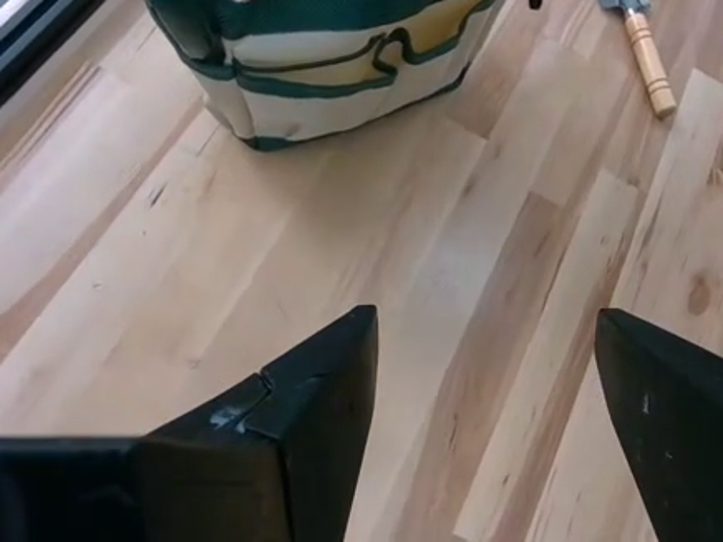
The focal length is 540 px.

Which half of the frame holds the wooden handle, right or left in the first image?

right

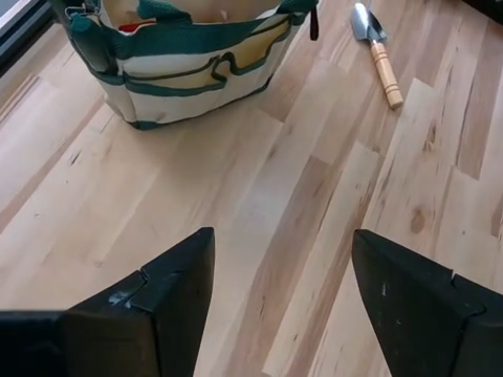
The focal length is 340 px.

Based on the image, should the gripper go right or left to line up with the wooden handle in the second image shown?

right

